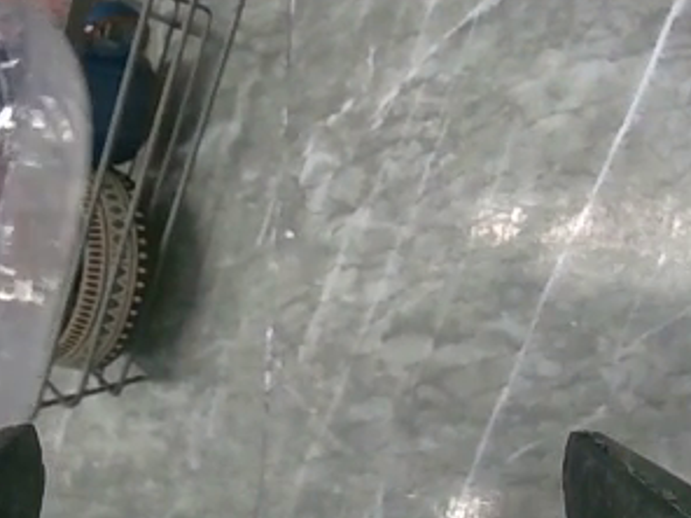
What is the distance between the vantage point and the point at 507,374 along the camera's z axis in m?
0.346

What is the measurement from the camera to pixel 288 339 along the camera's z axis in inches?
17.02

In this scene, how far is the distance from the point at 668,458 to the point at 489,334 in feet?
0.272

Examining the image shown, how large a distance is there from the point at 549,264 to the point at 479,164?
0.052 meters

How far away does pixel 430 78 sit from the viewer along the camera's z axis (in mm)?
385

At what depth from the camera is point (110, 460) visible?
0.530m

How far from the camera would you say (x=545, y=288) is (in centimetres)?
33.9

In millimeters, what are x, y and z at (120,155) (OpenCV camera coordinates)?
(-119, -54, 487)

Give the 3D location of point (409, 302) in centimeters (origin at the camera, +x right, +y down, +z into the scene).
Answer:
(2.7, 1.8, 38.3)

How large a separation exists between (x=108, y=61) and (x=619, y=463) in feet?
1.292

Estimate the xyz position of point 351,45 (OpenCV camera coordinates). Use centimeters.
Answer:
(0.2, -9.5, 41.9)

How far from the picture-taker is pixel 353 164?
1.351 feet

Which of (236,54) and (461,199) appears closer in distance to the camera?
(461,199)

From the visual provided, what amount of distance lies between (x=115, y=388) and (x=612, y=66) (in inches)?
12.23

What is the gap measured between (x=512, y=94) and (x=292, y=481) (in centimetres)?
19.9

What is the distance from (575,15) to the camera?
340 mm

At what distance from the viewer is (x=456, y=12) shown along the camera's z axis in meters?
0.379

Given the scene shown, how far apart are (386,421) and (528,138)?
130 millimetres

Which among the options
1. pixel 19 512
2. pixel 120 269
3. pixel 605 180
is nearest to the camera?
pixel 19 512

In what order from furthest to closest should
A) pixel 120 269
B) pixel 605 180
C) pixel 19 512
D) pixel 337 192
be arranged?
pixel 120 269, pixel 337 192, pixel 605 180, pixel 19 512

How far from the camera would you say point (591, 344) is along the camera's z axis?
32.4 centimetres

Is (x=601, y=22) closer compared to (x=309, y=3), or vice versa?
(x=601, y=22)

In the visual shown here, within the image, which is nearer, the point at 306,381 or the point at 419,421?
the point at 419,421
